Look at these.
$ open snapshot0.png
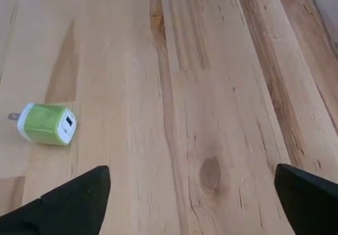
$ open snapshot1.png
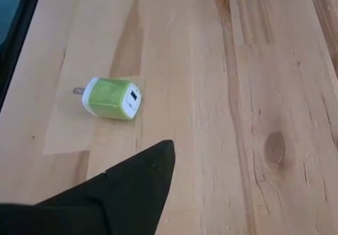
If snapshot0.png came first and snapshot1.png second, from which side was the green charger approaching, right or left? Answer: left
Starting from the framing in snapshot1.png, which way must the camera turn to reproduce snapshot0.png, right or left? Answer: right
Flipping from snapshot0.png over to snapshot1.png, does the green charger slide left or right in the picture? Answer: right
